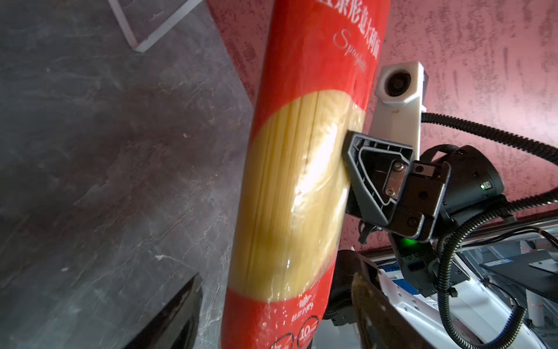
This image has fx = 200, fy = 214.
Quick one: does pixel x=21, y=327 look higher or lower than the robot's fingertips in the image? lower
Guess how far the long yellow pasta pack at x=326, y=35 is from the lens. 9.4 cm
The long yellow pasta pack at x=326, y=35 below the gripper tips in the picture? no
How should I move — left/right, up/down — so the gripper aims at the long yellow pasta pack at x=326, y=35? right by 2.5 cm; up by 10.1 cm
